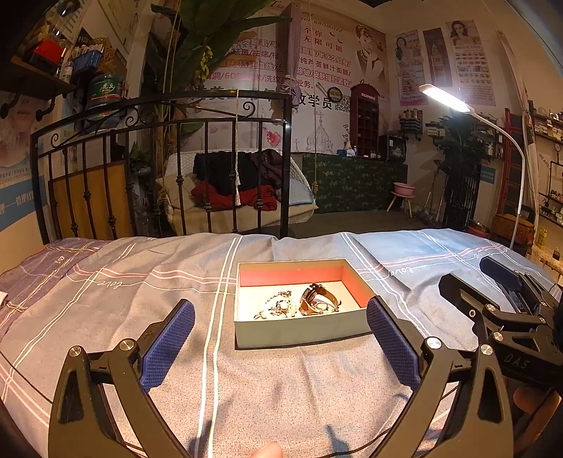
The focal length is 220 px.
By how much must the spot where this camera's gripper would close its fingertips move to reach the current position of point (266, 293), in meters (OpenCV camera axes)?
(-0.025, 0.062, 0.233)

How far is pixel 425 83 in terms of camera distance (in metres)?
2.113

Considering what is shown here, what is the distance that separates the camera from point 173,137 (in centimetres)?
168.5

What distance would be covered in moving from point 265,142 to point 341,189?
111.7 centimetres

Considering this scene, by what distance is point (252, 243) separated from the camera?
0.531m

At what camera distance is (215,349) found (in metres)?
0.230

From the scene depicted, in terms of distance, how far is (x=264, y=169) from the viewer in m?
1.599

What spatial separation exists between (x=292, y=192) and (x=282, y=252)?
3.795 feet

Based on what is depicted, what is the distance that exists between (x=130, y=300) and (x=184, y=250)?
0.203m

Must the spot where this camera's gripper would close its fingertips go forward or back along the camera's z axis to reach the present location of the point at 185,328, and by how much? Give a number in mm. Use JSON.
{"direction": "back", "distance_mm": 36}

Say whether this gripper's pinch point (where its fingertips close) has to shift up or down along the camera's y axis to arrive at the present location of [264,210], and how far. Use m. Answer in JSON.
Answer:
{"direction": "up", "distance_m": 0.218}

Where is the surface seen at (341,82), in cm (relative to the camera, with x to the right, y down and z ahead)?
(88.5, -229.8, 251.9)

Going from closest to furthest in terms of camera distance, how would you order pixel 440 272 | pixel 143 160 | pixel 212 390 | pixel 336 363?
pixel 212 390
pixel 336 363
pixel 440 272
pixel 143 160

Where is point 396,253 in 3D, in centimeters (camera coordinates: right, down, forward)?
(29.5, 4.0, 50.0)

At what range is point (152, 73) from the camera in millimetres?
1539

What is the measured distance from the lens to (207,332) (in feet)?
0.846

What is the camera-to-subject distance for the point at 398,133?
2838 millimetres

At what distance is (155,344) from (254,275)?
30.9 centimetres

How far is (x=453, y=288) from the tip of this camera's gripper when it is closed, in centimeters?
12.0

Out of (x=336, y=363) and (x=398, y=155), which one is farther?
(x=398, y=155)

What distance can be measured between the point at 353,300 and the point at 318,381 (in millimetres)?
178

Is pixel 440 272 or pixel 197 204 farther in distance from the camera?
pixel 197 204

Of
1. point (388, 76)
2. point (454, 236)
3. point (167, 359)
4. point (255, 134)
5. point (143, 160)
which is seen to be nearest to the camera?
point (167, 359)

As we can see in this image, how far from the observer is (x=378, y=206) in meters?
2.871

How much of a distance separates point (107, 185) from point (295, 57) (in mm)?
2497

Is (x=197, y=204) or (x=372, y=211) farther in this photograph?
(x=372, y=211)

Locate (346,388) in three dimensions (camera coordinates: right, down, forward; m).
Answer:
(0.070, 0.162, 0.184)
